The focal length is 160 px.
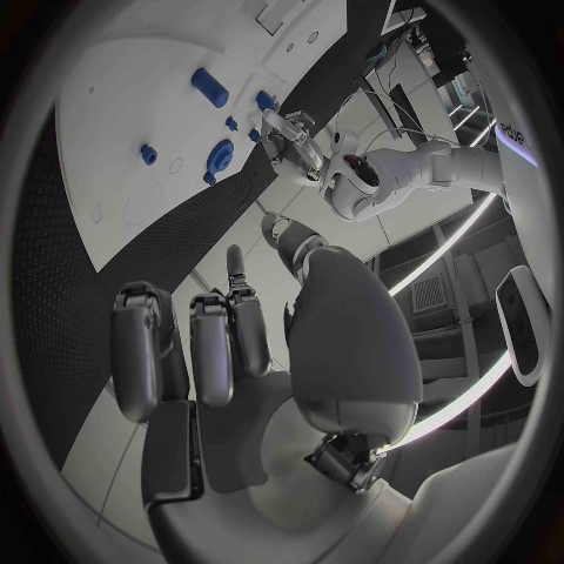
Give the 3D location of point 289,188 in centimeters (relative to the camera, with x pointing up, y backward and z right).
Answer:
(76.2, -150.2, 12.9)

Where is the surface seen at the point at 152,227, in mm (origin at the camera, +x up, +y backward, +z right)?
(79, -225, -224)

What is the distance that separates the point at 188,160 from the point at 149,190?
0.070 m

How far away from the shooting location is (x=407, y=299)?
7.021 feet

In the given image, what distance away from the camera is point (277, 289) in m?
1.502

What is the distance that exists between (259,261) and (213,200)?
3.413 feet

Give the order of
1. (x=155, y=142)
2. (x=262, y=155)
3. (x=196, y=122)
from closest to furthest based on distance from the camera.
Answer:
(x=155, y=142) → (x=196, y=122) → (x=262, y=155)

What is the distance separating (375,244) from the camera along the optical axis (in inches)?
54.18

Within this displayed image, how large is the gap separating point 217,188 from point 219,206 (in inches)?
4.80

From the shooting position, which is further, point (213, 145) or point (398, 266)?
point (398, 266)

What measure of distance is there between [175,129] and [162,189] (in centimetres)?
8.4

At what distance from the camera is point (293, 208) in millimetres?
1519

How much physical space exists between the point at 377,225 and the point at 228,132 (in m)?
1.518

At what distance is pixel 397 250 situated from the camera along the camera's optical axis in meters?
2.380

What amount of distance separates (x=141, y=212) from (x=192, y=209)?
179 millimetres

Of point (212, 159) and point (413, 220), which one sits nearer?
point (212, 159)

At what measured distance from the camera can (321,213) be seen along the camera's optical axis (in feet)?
4.762

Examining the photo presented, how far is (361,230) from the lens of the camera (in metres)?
1.375

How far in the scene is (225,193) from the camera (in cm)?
46.3

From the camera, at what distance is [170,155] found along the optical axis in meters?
0.152

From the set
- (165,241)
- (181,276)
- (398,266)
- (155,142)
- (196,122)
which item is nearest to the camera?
(155,142)

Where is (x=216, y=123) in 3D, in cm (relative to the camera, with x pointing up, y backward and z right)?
(19.0, -18.1, -9.0)

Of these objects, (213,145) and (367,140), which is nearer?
(213,145)
